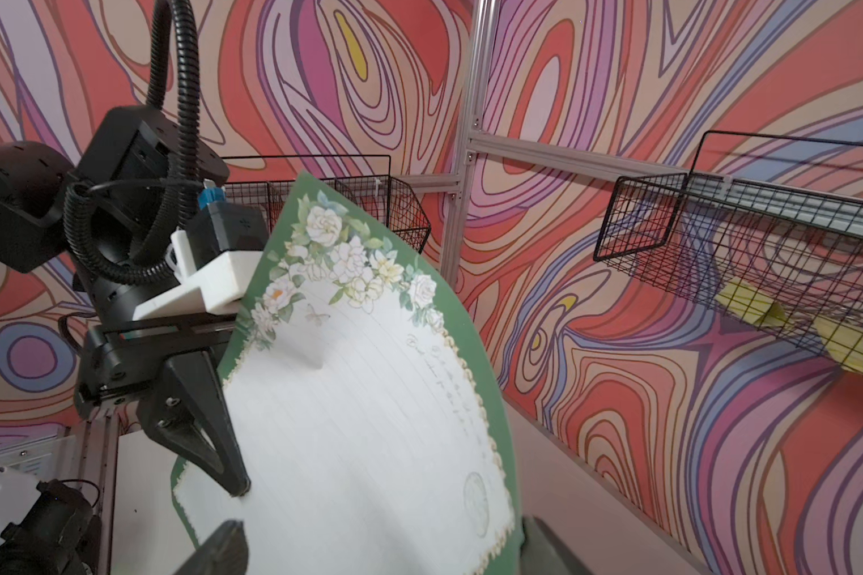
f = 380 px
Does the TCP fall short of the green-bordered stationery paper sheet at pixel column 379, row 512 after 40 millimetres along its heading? yep
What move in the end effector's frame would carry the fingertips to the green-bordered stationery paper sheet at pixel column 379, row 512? left by 4 millimetres; down by 57 millimetres; forward by 53 millimetres
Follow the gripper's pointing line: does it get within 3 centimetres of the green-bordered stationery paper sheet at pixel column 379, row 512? nope
